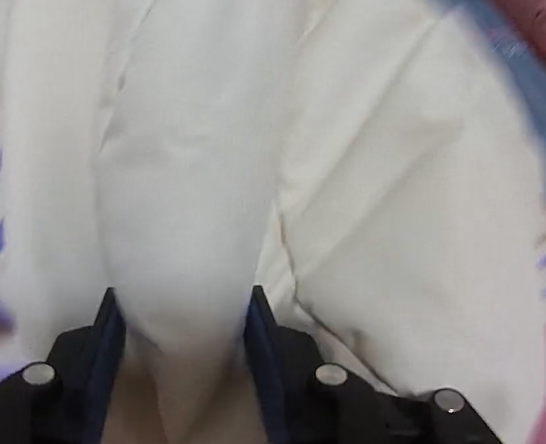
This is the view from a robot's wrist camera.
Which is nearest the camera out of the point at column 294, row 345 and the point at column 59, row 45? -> The point at column 294, row 345.
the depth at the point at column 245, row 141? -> 4.6 in.
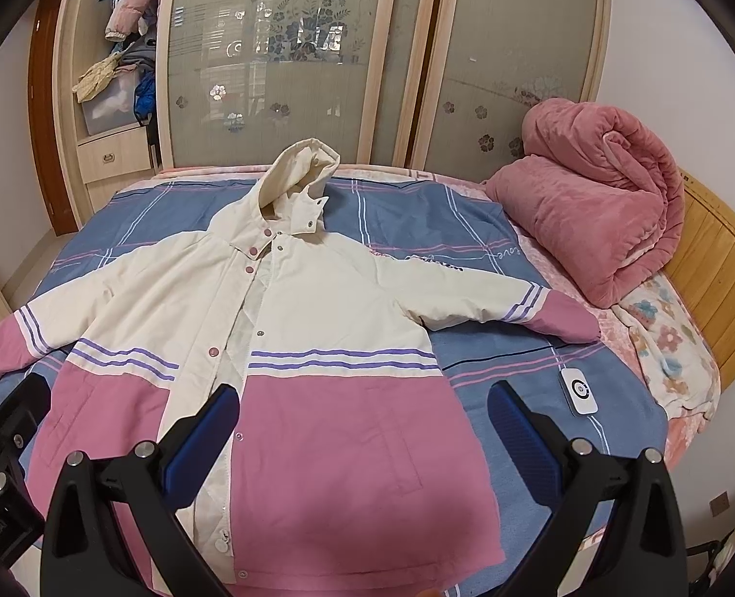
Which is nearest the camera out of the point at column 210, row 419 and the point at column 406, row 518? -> The point at column 210, row 419.
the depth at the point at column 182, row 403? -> 11.1 in.
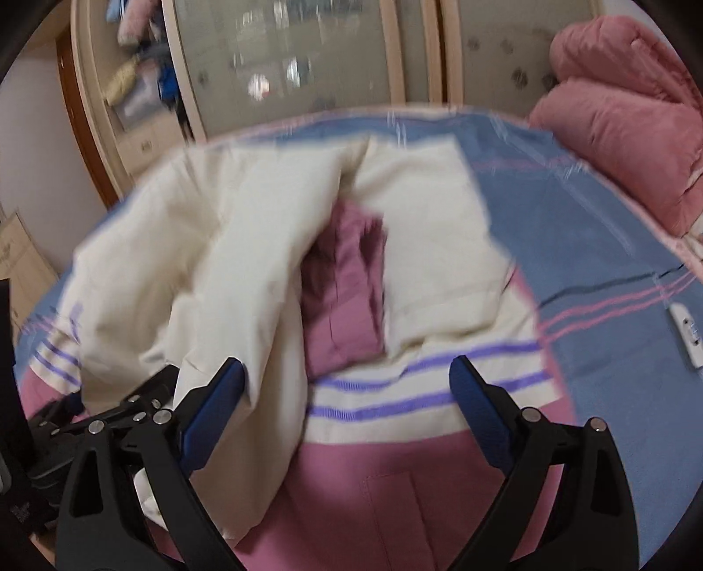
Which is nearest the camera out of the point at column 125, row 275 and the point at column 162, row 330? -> The point at column 125, row 275.
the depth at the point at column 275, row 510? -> 4.2 in.
